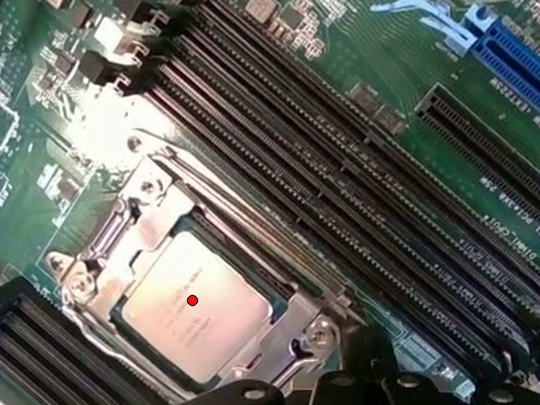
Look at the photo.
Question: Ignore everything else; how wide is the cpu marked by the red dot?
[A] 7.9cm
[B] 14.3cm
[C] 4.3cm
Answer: C

